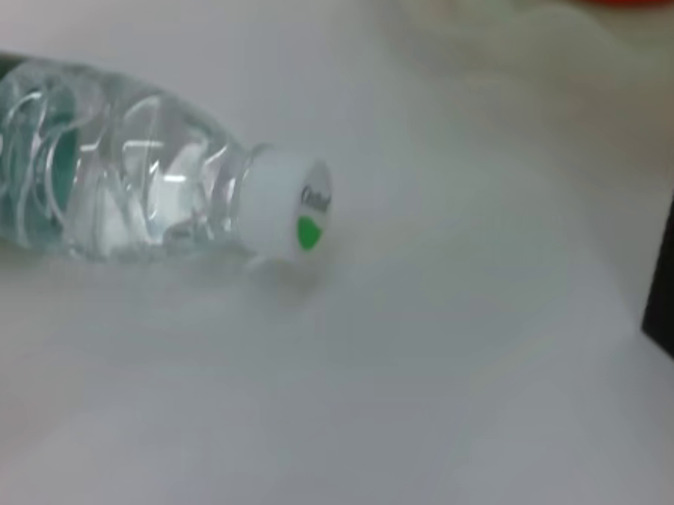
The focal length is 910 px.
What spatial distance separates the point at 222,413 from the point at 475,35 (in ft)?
0.589

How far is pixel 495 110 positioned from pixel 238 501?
0.167 m

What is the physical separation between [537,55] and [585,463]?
164 millimetres

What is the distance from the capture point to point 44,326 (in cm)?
30.2

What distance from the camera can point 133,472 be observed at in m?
0.265

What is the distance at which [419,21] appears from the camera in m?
0.366

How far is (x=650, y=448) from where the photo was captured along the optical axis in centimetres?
24.5

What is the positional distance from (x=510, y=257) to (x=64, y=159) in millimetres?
139

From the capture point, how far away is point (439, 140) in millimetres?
326

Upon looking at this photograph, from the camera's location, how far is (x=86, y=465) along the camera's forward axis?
26.8 centimetres

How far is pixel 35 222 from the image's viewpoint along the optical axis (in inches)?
11.12

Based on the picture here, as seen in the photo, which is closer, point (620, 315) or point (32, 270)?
point (620, 315)

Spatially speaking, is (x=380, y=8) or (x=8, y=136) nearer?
(x=8, y=136)

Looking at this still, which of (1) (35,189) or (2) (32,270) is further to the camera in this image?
(2) (32,270)

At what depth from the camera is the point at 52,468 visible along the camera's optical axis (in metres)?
0.270

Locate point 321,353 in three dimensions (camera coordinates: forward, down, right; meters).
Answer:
(0.280, 0.031, -0.005)

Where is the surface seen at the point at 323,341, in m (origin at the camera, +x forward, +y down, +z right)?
(0.282, 0.028, -0.004)

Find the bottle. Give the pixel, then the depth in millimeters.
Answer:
(73, 190), 276 millimeters
